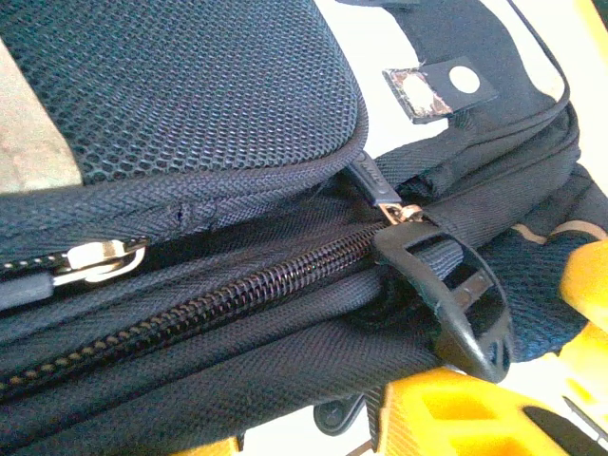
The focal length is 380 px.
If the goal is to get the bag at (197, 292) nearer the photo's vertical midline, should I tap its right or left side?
left
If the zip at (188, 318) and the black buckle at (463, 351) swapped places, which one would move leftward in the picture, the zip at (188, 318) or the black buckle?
the black buckle
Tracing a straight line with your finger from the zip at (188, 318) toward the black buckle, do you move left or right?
right
